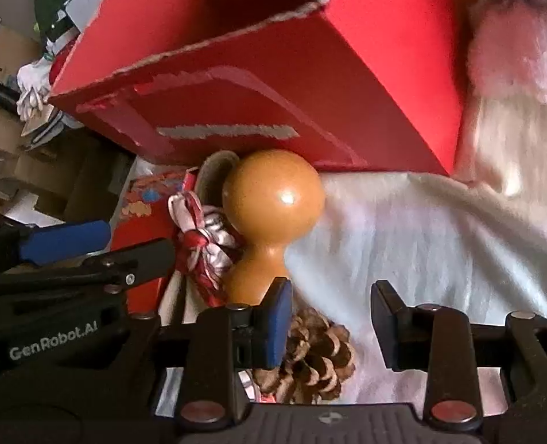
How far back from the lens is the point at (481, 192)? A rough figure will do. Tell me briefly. In this image, the depth of the point at (481, 192) is roughly 19 centimetres.
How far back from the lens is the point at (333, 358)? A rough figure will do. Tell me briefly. In this image, the depth of the point at (333, 358) is roughly 21 centimetres.
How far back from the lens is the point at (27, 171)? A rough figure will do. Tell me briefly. In this image, the depth of the point at (27, 171) is roughly 118 centimetres.
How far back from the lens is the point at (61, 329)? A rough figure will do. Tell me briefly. In this image, the depth of the point at (61, 329) is roughly 12 centimetres.
